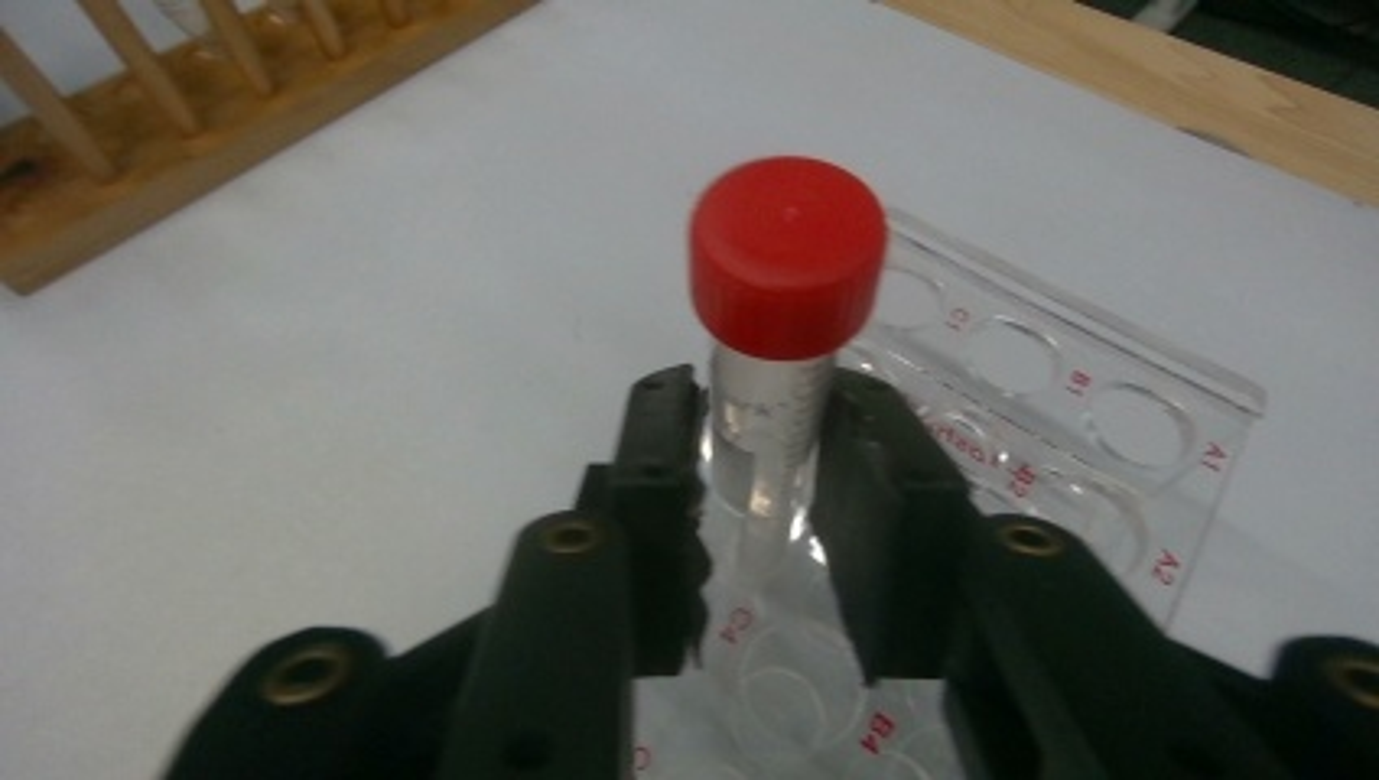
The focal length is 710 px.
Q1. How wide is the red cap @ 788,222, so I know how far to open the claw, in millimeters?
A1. 16 millimeters

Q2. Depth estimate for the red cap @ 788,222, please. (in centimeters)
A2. It's roughly 6.0 centimeters from the lens.

